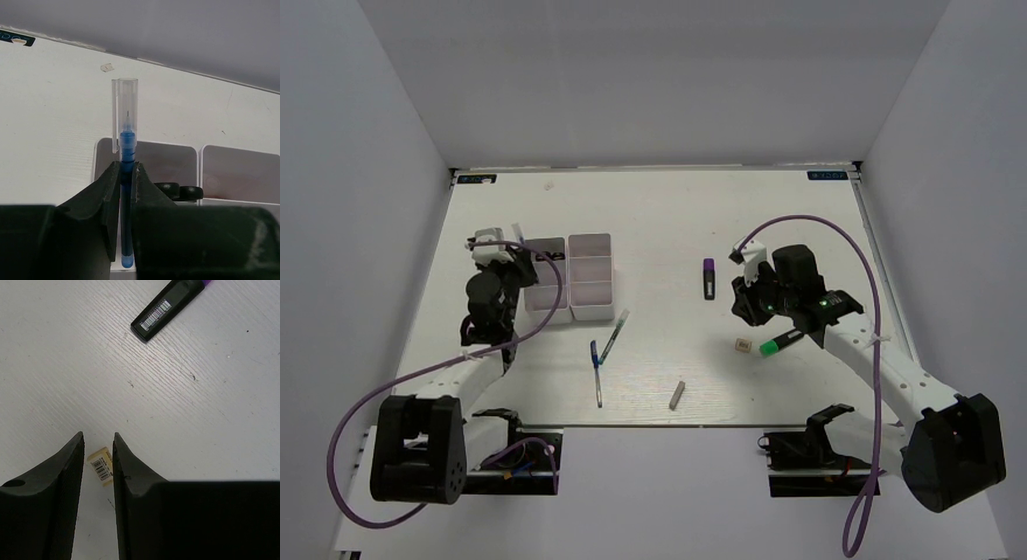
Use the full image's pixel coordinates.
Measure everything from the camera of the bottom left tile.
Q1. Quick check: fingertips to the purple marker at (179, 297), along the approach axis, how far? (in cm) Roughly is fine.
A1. 15 centimetres or so.

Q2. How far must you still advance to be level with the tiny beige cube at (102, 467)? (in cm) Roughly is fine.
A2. Close to 3 centimetres.

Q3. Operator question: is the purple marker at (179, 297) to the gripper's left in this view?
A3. nope

